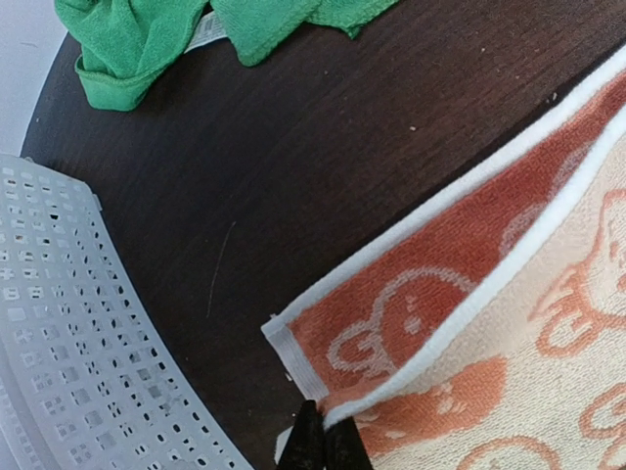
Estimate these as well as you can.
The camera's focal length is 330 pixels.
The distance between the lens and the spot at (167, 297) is 17.8 cm.
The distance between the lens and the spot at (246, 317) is 15.3 cm.
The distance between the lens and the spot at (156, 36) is 14.8 cm.
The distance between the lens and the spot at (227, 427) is 16.9 cm.
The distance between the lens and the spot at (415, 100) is 11.0 cm.
